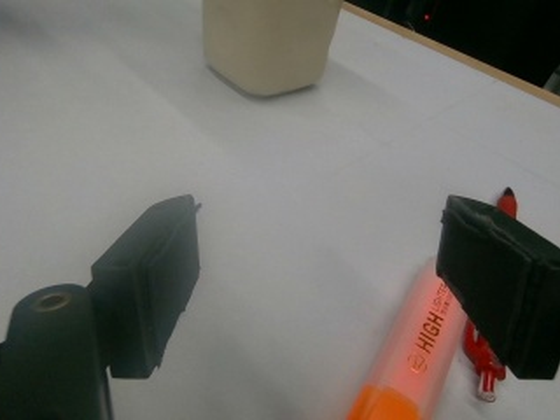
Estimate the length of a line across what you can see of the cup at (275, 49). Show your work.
Actual span: about 9.6 cm
Edge pixels: (203, 49), (328, 49)
Apparent span = 328 - 203 = 125 px
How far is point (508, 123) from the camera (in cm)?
32.9
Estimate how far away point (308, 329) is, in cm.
15.7
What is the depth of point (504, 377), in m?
0.146
